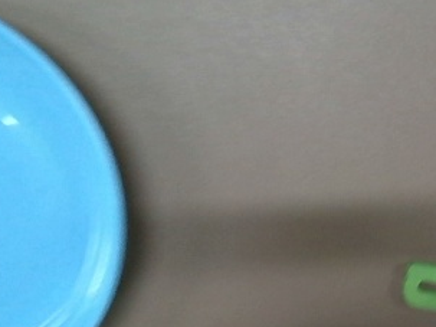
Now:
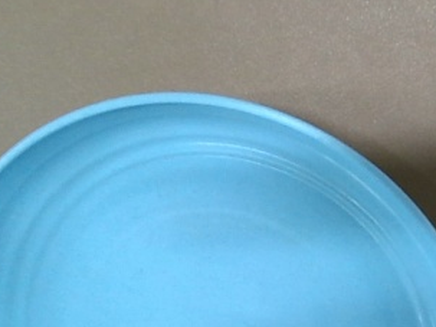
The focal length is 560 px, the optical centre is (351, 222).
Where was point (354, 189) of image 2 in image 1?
[35, 75]
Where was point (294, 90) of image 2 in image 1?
[5, 7]
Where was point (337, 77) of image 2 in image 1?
[38, 2]
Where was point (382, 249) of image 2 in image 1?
[59, 124]
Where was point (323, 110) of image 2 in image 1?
[27, 24]
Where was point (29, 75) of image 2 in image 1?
out of view
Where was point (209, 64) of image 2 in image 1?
out of view
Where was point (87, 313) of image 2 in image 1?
out of view
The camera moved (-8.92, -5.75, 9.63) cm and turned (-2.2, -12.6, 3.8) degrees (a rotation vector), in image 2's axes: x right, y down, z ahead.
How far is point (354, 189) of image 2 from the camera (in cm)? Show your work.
Match in image 1: (35, 75)
Lens distortion: small
Without the rotation = (35, 75) rotated by (2.2, 12.6, -3.8) degrees = (171, 82)
Disparity in x = 171 − 354 = -183 px
Pixels from centre = 171 − 351 = -180 px
Depth = (focal length × move right − pixels from centre × move ahead) ÷ disparity = (560 × (-8.92) − (-180) × 9.63) ÷ (-183) = (-4995.2 − (-1733.4)) ÷ (-183) = -3261.8 ÷ (-183) = 17.8 cm
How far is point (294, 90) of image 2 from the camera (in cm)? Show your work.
Match in image 1: (5, 7)
Lens distortion: small
Without the rotation = (5, 7) rotated by (2.2, 12.6, -3.8) degrees = (141, 23)
Disparity in x = 141 − 294 = -153 px
Pixels from centre = 141 − 351 = -210 px
Depth = (focal length × move right − pixels from centre × move ahead) ÷ disparity = (560 × (-8.92) − (-210) × 9.63) ÷ (-153) = (-4995.2 − (-2022.3)) ÷ (-153) = -2972.9 ÷ (-153) = 19.4 cm
